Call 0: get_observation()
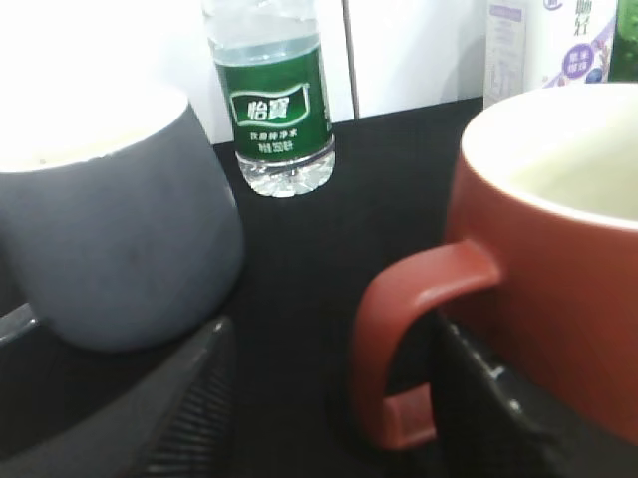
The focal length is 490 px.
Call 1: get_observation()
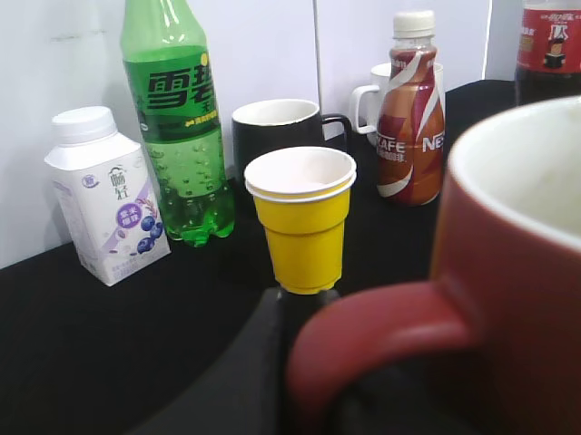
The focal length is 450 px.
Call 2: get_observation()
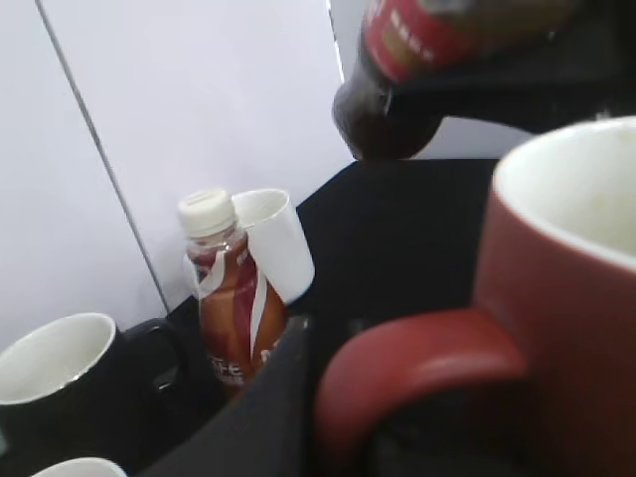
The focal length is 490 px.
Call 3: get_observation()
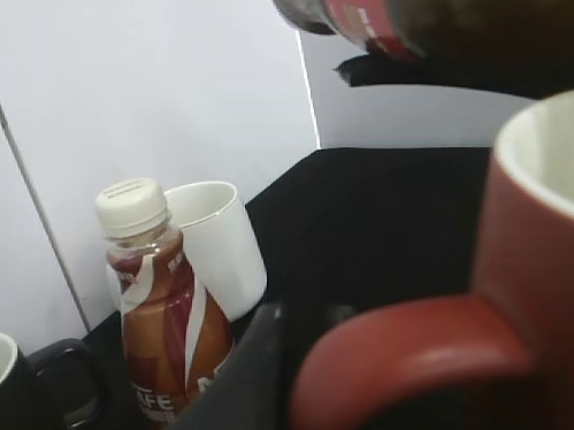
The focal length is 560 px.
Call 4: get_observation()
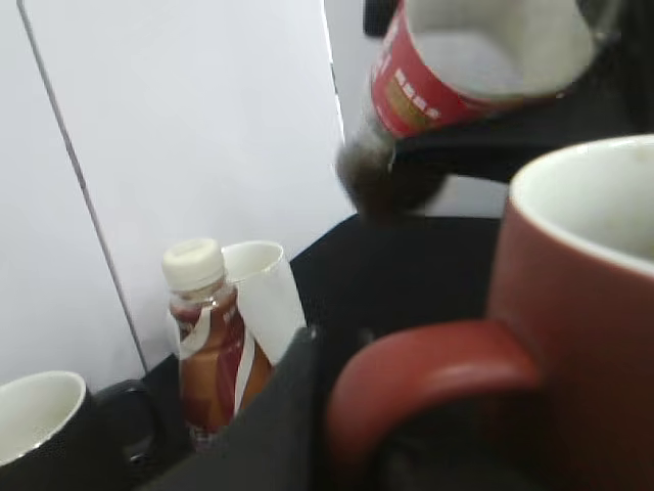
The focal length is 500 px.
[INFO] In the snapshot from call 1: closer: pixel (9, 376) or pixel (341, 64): Pixel (9, 376).
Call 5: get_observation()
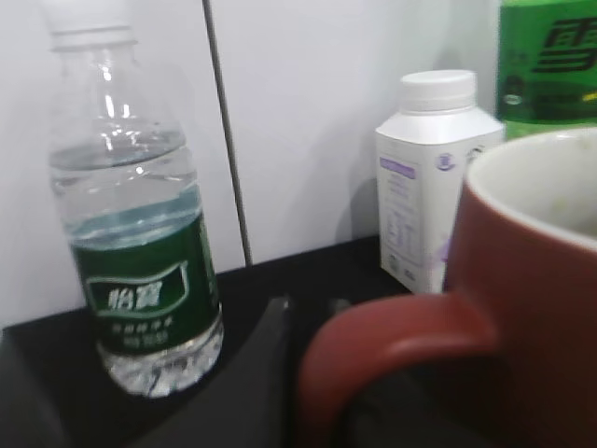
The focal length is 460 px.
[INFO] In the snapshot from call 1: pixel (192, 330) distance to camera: 27cm.
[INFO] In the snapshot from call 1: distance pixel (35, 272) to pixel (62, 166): 10cm.
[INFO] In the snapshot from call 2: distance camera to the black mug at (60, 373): 33cm.
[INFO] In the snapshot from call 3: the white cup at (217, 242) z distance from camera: 40cm.
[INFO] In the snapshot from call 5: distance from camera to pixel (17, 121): 24cm.
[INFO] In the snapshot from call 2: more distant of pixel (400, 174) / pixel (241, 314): Pixel (400, 174).
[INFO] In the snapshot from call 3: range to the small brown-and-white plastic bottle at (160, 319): 27cm.
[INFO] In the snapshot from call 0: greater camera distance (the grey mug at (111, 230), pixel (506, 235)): The grey mug at (111, 230).
